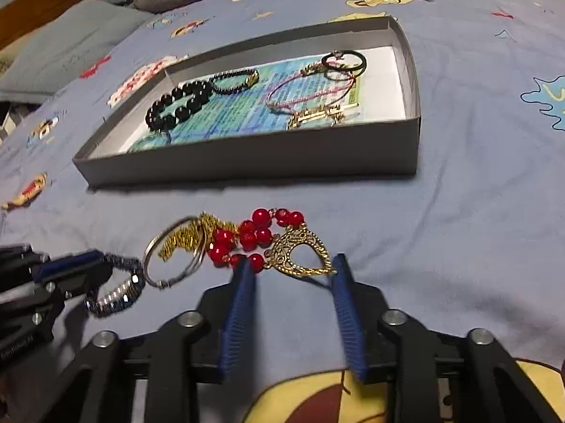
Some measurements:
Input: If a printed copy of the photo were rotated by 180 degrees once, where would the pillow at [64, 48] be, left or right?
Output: right
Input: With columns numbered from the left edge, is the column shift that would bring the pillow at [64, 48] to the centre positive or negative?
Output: positive
